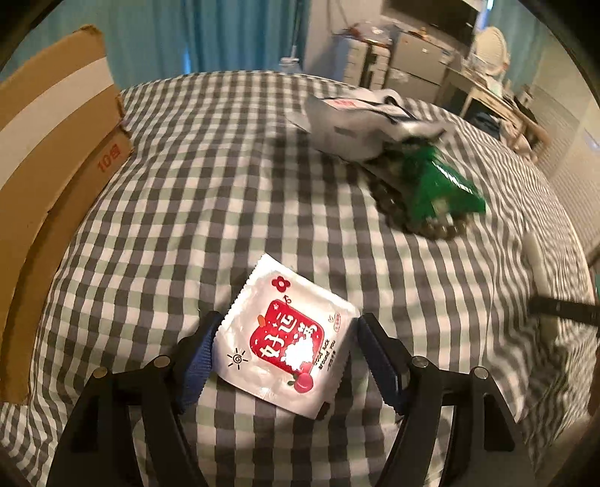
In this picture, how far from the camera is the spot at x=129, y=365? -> The spot at x=129, y=365 sits about 100 millimetres away.
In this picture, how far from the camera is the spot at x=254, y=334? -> The spot at x=254, y=334 sits about 102 millimetres away.
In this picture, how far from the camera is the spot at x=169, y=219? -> The spot at x=169, y=219 sits about 149 millimetres away.
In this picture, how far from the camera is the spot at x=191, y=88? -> The spot at x=191, y=88 sits about 228 millimetres away.
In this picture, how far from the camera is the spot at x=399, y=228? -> The spot at x=399, y=228 sits about 156 millimetres away.
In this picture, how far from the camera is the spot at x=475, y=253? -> The spot at x=475, y=253 sits about 153 millimetres away.
